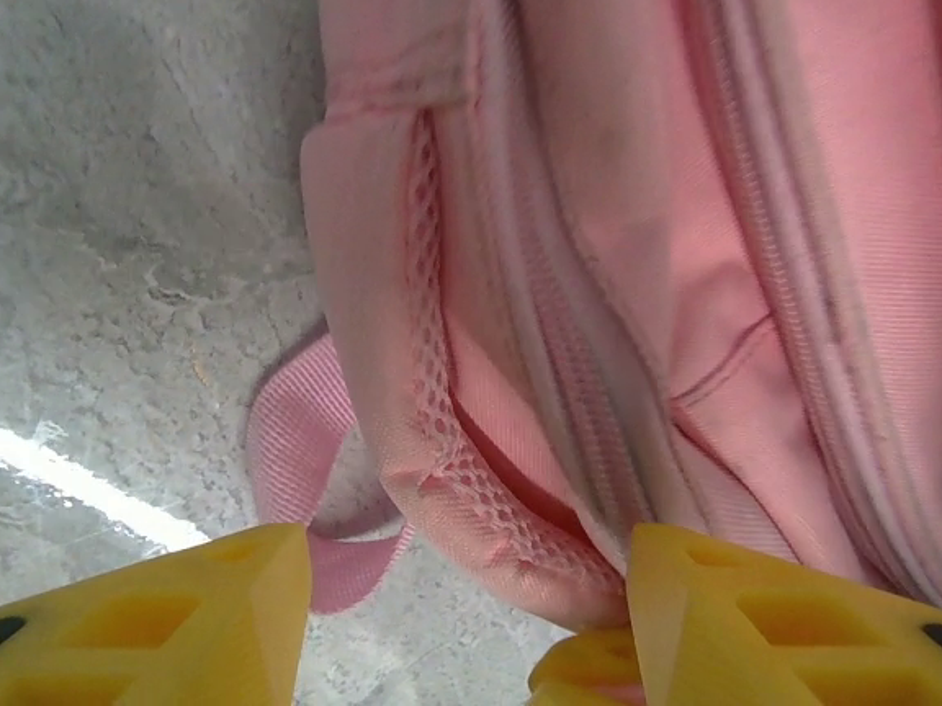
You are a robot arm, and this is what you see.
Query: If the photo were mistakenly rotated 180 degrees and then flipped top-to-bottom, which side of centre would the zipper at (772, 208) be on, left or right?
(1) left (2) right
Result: (1) left
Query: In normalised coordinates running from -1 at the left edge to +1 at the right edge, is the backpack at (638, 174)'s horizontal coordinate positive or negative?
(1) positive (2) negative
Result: (1) positive
